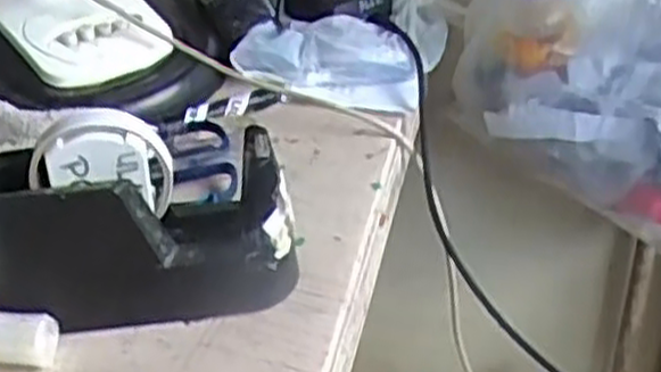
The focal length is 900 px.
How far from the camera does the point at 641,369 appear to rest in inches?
44.32

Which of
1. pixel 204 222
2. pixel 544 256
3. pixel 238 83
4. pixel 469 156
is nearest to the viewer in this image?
pixel 204 222

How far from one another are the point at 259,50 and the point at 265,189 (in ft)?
0.960

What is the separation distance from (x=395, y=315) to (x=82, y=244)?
694 mm

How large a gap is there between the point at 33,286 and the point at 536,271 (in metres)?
0.627

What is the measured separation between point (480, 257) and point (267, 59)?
352 millimetres

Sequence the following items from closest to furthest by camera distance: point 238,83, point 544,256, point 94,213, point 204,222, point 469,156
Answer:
1. point 94,213
2. point 204,222
3. point 238,83
4. point 469,156
5. point 544,256

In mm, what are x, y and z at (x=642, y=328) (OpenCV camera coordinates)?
(366, 168, 1086)

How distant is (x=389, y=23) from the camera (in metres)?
0.827

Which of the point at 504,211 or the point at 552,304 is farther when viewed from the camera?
the point at 552,304

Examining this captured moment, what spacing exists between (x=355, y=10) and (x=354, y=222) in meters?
0.254

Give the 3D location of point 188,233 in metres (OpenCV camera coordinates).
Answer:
(-0.088, 0.030, 0.550)

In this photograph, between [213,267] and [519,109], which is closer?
[213,267]

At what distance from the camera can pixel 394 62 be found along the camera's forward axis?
77.1cm

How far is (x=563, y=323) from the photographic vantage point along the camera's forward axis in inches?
42.14

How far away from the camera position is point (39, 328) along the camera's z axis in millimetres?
512

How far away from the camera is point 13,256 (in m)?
0.517

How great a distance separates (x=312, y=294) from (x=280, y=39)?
11.52 inches

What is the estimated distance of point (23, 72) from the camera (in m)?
0.743

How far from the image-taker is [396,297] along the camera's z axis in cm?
113.0

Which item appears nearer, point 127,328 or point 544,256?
point 127,328

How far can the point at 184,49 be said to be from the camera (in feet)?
2.454

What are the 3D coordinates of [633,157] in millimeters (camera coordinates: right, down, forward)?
(250, -24, 766)
